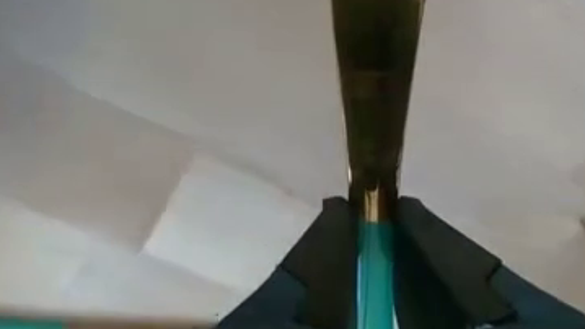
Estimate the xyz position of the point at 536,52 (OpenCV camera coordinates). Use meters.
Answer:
(0.072, -0.033, 0.150)

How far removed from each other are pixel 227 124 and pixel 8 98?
63 mm

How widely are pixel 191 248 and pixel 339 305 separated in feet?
0.416

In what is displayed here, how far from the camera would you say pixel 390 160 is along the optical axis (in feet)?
0.319

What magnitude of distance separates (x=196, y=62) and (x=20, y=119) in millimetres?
56

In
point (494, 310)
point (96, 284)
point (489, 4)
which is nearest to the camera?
point (494, 310)

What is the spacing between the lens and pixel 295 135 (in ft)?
0.536

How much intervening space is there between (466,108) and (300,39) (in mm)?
55

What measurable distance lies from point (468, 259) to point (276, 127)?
0.095 metres

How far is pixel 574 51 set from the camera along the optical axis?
0.149 meters

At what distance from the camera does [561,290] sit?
19.5 centimetres

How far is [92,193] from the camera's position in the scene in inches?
6.82

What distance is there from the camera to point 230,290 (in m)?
0.194

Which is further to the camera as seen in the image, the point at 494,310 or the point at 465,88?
the point at 465,88

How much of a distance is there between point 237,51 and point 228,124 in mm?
23

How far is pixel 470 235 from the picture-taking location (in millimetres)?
182

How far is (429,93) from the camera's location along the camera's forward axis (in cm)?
15.6

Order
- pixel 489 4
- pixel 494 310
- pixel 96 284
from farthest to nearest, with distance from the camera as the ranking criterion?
pixel 96 284
pixel 489 4
pixel 494 310

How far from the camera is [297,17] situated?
0.476 feet

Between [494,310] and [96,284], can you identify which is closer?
[494,310]

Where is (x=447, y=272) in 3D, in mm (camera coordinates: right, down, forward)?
(21, 15, 72)

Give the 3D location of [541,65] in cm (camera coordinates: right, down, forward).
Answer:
(7.4, -2.9, 15.2)
